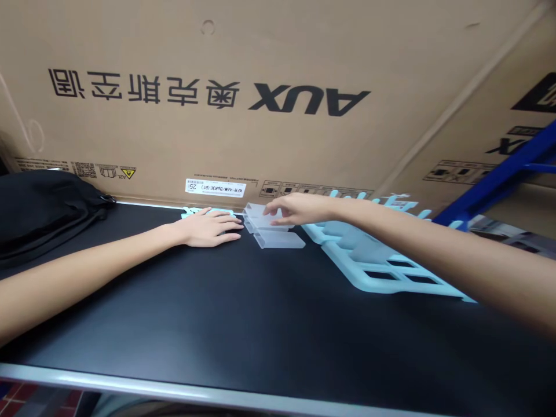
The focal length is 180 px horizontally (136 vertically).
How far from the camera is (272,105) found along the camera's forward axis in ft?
1.18

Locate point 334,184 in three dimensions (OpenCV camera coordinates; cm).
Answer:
(11.5, -7.1, 51.1)

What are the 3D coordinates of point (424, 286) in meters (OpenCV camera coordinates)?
(0.192, 0.150, 0.371)

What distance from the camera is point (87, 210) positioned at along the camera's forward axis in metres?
0.27

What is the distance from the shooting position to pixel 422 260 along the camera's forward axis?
10.84 inches

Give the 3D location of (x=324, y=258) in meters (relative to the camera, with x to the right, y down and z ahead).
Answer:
(0.077, 0.124, 0.404)

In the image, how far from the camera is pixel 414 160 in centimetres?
51.6

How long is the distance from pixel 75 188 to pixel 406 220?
554mm

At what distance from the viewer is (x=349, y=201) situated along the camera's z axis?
321 mm

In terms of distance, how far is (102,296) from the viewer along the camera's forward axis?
0.541 feet

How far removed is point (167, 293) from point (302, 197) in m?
0.29

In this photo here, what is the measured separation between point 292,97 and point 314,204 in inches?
10.03

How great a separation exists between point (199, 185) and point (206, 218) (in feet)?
0.41

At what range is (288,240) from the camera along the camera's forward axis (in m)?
0.39

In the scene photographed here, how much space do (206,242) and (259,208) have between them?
18.1cm

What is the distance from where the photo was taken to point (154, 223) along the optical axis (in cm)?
38.6

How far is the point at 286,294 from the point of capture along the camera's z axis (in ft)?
0.95
